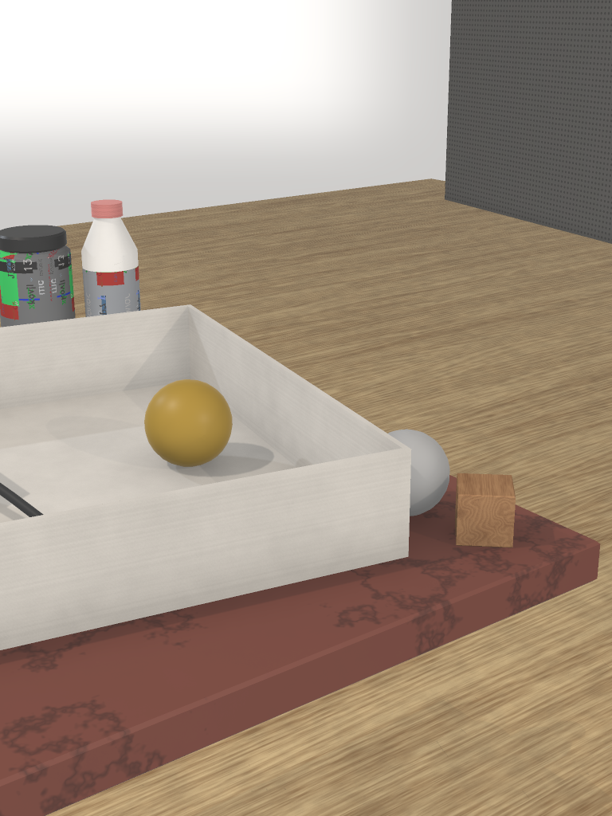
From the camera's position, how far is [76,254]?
16.700ft

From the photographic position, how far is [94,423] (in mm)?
992

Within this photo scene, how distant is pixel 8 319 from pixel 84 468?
0.298 meters

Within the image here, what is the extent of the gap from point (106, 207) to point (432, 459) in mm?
482

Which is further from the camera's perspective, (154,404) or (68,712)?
(154,404)

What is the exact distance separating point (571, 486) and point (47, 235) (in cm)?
183.4

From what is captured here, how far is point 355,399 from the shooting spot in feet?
10.765

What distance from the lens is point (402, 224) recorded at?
224.76 inches

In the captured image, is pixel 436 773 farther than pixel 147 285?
No

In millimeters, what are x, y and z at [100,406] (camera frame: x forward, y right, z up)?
(1031, -180, 1)

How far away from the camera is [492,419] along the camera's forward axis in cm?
312.5

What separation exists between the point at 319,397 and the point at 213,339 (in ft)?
0.691

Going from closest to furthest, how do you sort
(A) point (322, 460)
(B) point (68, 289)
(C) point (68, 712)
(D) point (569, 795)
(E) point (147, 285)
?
(C) point (68, 712), (A) point (322, 460), (B) point (68, 289), (D) point (569, 795), (E) point (147, 285)

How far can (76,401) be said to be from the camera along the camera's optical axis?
1045mm

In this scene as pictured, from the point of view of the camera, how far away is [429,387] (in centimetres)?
337.6

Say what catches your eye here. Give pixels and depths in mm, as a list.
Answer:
- jar (35, 276): 1118 mm
- block (484, 510): 767 mm

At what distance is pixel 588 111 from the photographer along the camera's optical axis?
5.252 metres

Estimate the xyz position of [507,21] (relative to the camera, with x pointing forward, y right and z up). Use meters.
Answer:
(5.659, 0.967, 1.856)
